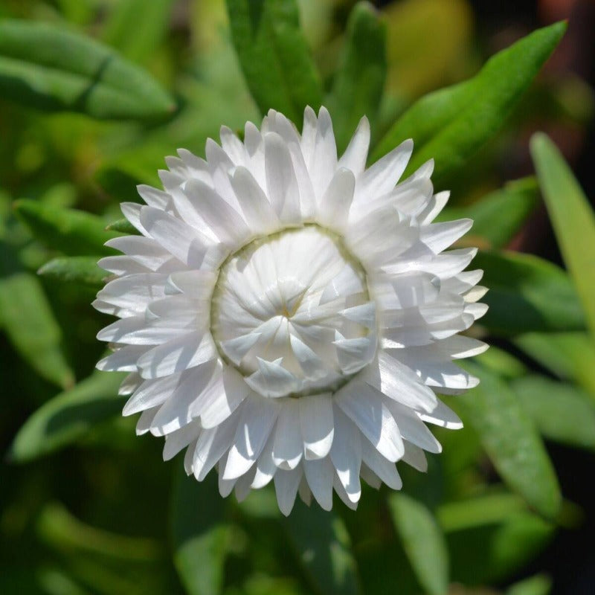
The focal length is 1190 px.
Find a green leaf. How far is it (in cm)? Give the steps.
Position in the image: (470, 105)
Opposite edges: (372, 159), (565, 28)
Apparent size = √((565 - 372)² + (159 - 28)²) = 233 px
Real size ≈ 3.4 cm
Depth = focal length · real size / apparent size = 1190 · 3.4 / 233 = 17.4 cm
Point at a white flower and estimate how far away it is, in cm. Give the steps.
Position in the image: (293, 313)
Opposite edges: (222, 129), (376, 486)
Apparent size = √((376 - 222)² + (486 - 129)²) = 389 px
Real size ≈ 4.9 cm
Depth = focal length · real size / apparent size = 1190 · 4.9 / 389 = 15.0 cm
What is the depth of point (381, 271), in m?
0.149
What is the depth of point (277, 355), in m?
0.147
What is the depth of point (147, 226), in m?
0.146
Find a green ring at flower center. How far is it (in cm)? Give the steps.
Position in the image: (294, 313)
Opposite edges: (276, 233), (310, 393)
Apparent size = √((310 - 276)² + (393 - 233)²) = 164 px
Real size ≈ 2.0 cm
Depth = focal length · real size / apparent size = 1190 · 2.0 / 164 = 14.5 cm
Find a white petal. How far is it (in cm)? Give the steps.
Position in the image: (346, 454)
Opposite edges: (338, 407), (353, 501)
Apparent size = √((353 - 338)² + (501 - 407)²) = 95 px
Real size ≈ 1.2 cm
Depth = focal length · real size / apparent size = 1190 · 1.2 / 95 = 15.0 cm
